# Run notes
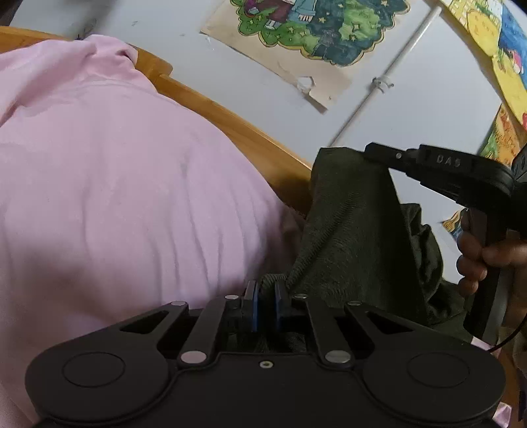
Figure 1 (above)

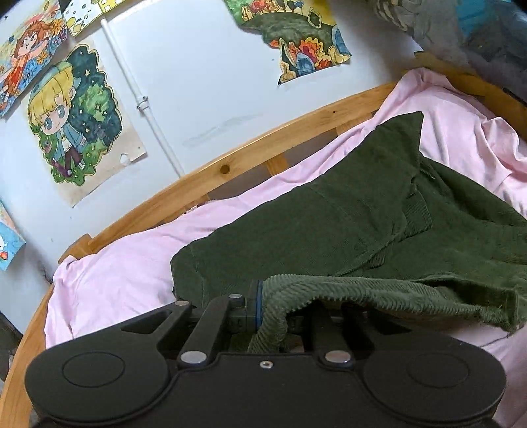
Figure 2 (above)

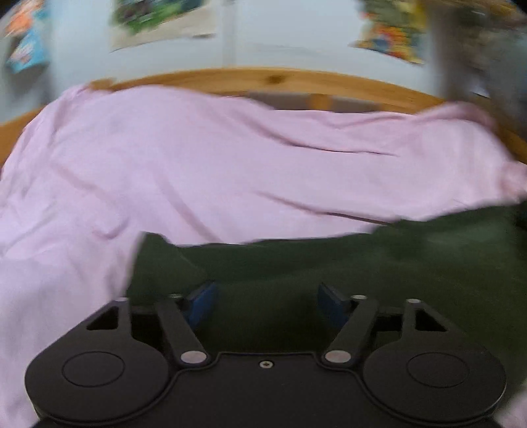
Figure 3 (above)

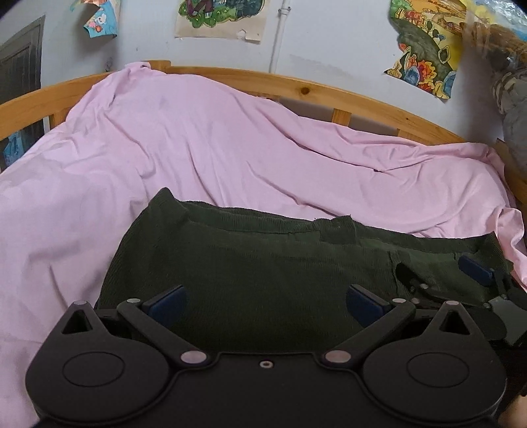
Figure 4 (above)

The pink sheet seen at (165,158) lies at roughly 36.7cm from the camera.
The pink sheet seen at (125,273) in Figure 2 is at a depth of 39.2cm.
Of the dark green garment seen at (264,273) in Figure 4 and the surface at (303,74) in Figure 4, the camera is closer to the dark green garment seen at (264,273) in Figure 4.
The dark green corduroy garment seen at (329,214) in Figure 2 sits 39.8cm from the camera.
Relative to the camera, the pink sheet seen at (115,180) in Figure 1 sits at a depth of 13.6cm.
